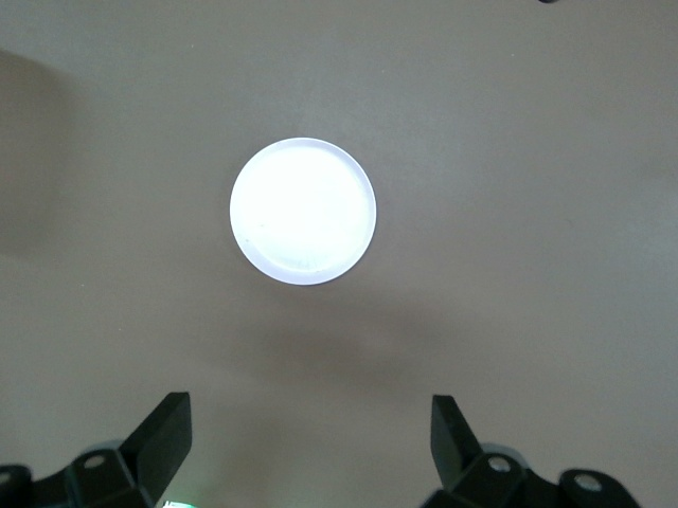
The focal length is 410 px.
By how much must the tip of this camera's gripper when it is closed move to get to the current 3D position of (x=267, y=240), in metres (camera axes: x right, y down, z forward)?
(-0.087, -0.080, 0.377)

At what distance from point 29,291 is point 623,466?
34.13 inches

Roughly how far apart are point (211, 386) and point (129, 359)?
12.1cm

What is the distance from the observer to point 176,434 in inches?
5.40

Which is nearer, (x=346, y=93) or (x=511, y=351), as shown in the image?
(x=346, y=93)

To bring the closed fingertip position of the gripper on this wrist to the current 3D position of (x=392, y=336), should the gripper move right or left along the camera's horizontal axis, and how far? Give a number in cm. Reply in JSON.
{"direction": "right", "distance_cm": 8.0}

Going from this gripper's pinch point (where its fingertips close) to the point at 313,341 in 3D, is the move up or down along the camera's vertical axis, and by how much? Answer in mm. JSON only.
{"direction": "down", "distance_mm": 57}

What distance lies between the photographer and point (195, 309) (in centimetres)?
56.1

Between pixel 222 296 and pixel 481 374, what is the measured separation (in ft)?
1.21

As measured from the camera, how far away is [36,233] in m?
0.55

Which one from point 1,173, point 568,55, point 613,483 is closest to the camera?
point 613,483

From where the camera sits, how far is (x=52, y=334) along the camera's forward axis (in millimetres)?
573

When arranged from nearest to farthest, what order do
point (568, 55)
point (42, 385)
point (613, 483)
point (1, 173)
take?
point (613, 483) → point (568, 55) → point (1, 173) → point (42, 385)

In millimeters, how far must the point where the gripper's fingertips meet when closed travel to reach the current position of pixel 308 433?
462

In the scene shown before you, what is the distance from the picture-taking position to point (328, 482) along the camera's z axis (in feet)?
1.94

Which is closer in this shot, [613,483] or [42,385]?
[613,483]

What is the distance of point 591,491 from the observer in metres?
0.09

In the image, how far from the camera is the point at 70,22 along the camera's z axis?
512 millimetres

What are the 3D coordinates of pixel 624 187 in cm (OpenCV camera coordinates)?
(36.1, -8.7, 51.9)

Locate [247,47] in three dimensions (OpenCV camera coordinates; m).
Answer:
(-0.118, -0.261, 0.510)

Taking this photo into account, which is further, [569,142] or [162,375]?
[162,375]

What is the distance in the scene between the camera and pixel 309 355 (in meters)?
0.56

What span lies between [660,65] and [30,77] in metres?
0.79

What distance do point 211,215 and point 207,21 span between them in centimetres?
24.1

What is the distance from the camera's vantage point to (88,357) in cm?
57.6

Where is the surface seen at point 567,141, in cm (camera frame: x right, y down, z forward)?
(28.5, -14.5, 51.4)

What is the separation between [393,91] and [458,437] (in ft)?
1.55
